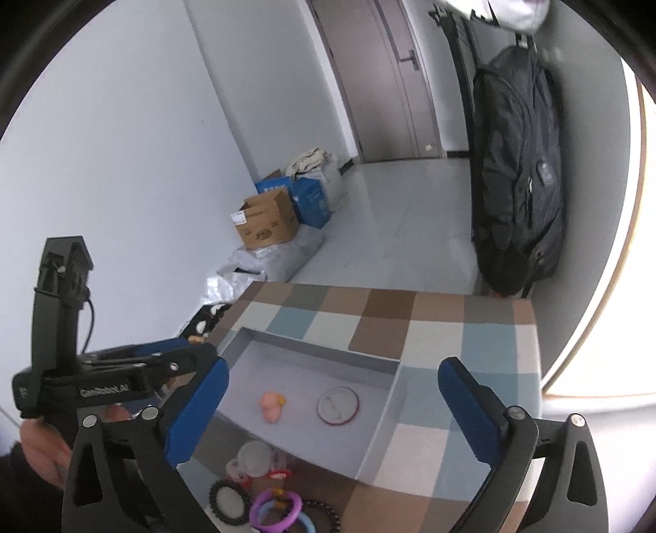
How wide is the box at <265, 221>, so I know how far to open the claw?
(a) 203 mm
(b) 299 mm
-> (b) 299 mm
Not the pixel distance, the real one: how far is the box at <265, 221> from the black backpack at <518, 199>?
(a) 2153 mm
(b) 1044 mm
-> (b) 1044 mm
